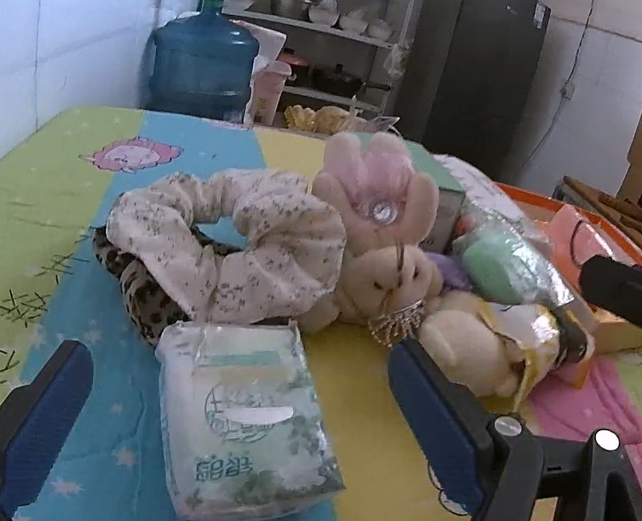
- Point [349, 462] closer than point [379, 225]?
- yes
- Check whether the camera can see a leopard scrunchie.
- yes
